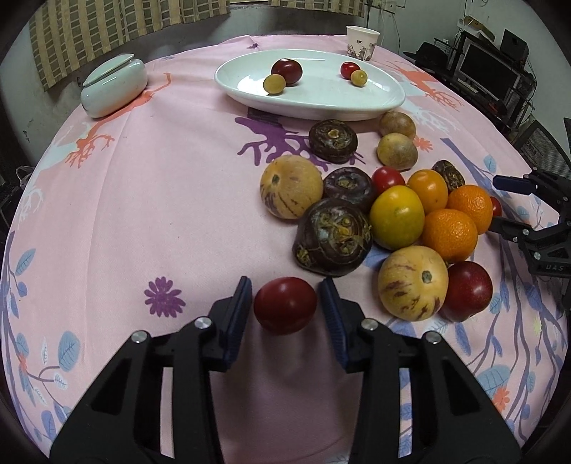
the spot at (274,384) vs the spot at (120,183), which is further away
a) the spot at (120,183)
b) the spot at (274,384)
Answer:
a
What's the camera depth reading for the spot at (399,125)?
a) 11.0 inches
b) 4.7 inches
c) 7.2 inches
Answer:
c
Of the spot at (145,184) and the spot at (254,105), is the latter farther from the camera?
a) Yes
b) No
Answer:
a
In this picture, how far from the camera is the spot at (142,263)?
a) 4.9 inches
b) 3.3 inches
Answer:
a
Report the depth value at the spot at (327,274).
a) 8.7 inches
b) 2.8 inches
c) 1.6 inches
d) 4.9 inches
Answer:
d
